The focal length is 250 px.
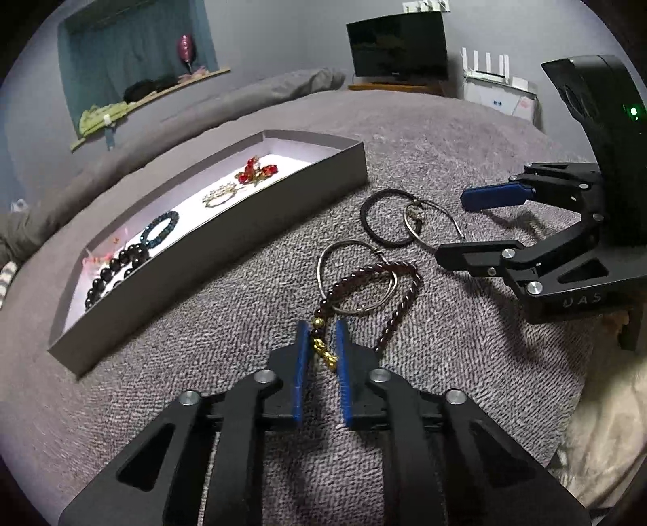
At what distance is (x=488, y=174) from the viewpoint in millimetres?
203

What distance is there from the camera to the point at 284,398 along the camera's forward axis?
0.071 meters

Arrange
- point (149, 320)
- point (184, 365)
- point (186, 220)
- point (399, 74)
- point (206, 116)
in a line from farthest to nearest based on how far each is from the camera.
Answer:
point (399, 74), point (206, 116), point (186, 220), point (149, 320), point (184, 365)

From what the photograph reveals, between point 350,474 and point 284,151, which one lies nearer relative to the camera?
point 350,474

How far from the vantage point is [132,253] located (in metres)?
0.194

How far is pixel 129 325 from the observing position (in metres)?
0.121

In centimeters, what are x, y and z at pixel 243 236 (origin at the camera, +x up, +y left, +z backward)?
(2.0, 5.0, -14.8)

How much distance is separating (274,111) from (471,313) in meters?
0.753

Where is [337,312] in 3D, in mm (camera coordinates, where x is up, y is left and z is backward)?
(-23, -7, -128)

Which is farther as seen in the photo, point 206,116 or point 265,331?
point 206,116

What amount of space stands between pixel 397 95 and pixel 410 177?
56.0cm

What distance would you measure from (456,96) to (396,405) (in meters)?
1.594

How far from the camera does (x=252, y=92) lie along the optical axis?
716 mm

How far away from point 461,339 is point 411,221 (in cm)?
8.9

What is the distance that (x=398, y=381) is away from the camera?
7.4cm

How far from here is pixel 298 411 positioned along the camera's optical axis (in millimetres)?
66

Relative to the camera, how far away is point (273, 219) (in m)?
0.156

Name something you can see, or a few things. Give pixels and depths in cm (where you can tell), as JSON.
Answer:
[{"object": "black hair band", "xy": [382, 221]}, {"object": "thin silver bangle", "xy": [356, 283]}, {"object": "grey tray", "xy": [210, 243], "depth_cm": 13.6}, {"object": "TV", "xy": [398, 47]}, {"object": "dark red bead bracelet", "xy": [398, 302]}]
